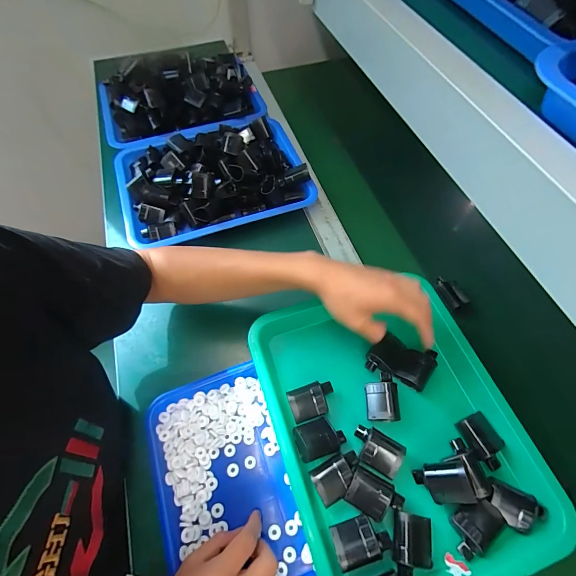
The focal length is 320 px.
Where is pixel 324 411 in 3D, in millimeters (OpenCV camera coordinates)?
(42, 145, 380)

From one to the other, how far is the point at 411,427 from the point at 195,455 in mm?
259

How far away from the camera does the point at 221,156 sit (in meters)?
0.570

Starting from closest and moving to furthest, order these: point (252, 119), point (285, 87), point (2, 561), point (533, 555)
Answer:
1. point (2, 561)
2. point (533, 555)
3. point (252, 119)
4. point (285, 87)

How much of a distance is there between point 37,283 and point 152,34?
85.6 centimetres

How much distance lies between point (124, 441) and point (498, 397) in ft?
1.478

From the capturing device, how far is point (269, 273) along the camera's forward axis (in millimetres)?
376

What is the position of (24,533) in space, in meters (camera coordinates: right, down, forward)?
(-0.185, 0.173, 0.228)

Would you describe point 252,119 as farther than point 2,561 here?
Yes

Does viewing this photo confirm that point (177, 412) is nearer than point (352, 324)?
No

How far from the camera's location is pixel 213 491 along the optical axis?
0.375m

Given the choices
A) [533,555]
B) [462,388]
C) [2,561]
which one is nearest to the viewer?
[2,561]

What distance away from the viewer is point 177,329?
0.480 metres

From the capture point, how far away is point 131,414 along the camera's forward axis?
0.409 metres

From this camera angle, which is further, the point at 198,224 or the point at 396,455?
the point at 198,224

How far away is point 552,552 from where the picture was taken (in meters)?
0.303

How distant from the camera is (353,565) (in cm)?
30.8

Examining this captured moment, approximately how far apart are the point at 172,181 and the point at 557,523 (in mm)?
677

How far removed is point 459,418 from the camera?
1.256 ft

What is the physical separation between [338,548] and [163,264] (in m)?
0.362

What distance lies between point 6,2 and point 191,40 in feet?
1.220

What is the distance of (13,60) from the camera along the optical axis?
718 millimetres

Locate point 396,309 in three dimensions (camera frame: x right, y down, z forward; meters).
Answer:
(0.117, 0.023, 0.350)
